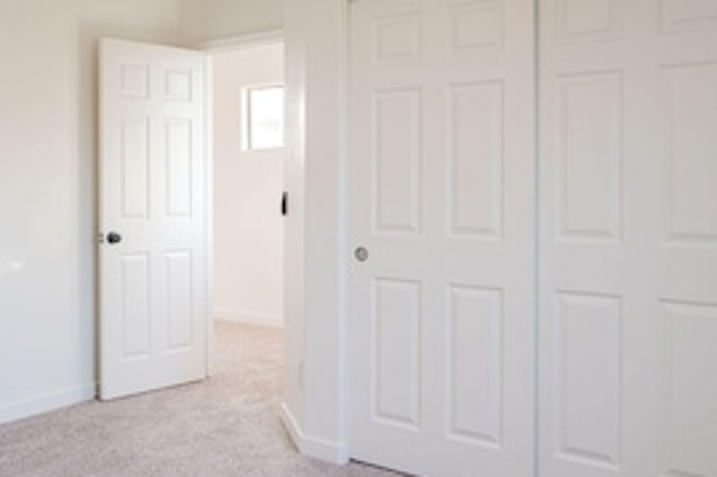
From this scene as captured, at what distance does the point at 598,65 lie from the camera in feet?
9.63

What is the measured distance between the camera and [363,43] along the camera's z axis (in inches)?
128

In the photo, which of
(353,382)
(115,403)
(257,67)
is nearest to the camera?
(353,382)

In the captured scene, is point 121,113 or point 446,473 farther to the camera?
point 121,113

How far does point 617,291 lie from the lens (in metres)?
2.98

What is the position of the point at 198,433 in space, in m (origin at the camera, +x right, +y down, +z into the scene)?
(-0.85, 0.99, 3.66)

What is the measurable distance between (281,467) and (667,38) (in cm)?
229

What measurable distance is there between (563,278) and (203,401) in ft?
7.18

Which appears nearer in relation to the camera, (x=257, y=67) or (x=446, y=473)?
(x=446, y=473)

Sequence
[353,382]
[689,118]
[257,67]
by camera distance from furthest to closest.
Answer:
[257,67], [353,382], [689,118]

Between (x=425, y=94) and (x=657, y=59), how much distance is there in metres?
0.82

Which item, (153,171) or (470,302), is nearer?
(470,302)

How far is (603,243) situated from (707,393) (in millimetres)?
583

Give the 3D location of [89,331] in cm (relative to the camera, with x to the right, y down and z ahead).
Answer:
(-162, 56, 407)

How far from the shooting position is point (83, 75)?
3948mm

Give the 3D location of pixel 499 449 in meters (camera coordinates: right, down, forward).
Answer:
(0.50, 0.82, 3.16)

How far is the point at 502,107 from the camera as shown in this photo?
3051mm

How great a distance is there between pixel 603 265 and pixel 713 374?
0.48 metres

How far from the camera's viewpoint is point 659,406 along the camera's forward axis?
9.65ft

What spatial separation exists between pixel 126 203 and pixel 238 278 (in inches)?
104

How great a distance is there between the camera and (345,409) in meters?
3.42

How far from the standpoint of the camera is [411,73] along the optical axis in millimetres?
3181

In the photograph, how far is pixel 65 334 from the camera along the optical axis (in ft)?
12.8
